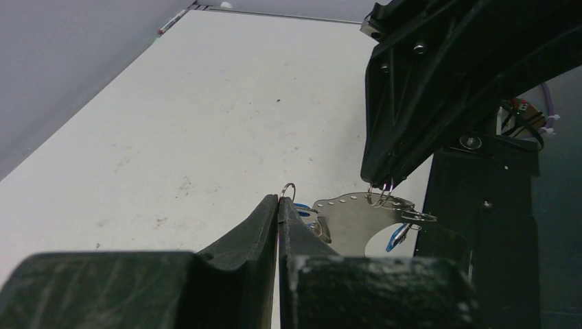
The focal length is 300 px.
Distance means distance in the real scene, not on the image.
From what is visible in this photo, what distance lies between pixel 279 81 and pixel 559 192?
485 mm

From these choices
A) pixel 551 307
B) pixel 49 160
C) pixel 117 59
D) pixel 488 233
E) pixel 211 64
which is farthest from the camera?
pixel 117 59

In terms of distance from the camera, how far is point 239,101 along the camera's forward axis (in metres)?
0.585

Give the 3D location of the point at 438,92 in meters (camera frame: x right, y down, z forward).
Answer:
(0.073, -0.037, 0.144)

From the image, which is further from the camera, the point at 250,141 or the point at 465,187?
the point at 250,141

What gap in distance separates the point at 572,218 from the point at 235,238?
0.470 m

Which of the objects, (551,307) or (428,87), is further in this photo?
(551,307)

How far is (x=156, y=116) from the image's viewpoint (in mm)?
592

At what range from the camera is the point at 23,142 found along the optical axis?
59.3 centimetres

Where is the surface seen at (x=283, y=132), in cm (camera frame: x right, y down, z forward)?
(-1.0, -6.2, 52.1)

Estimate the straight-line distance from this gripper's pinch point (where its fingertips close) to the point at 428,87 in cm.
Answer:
9.2

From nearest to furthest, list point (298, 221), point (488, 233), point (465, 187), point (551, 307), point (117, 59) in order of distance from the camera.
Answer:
point (298, 221) < point (551, 307) < point (488, 233) < point (465, 187) < point (117, 59)

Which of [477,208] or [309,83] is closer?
[477,208]

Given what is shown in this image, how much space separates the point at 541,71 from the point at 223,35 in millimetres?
731

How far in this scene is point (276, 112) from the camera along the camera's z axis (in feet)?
1.815

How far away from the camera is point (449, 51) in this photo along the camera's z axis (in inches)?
5.15

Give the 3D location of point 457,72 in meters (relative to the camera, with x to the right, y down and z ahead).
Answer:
(0.078, -0.044, 0.137)

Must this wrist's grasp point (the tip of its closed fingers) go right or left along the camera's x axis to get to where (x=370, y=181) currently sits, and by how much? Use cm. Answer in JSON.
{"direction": "right", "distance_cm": 5.4}

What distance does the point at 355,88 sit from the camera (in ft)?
1.858

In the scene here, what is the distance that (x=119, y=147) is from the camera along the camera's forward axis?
0.555 m

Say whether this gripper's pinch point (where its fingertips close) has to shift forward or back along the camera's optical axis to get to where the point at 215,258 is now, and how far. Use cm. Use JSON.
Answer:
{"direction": "back", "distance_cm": 7.7}

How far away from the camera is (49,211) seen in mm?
485

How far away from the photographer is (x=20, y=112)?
57.8 cm

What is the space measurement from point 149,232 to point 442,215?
0.414 m

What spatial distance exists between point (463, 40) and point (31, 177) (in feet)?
2.263

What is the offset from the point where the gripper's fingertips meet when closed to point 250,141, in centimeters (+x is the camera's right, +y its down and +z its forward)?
(-6.3, -6.4, 37.0)

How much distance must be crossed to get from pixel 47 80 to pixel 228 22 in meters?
0.435
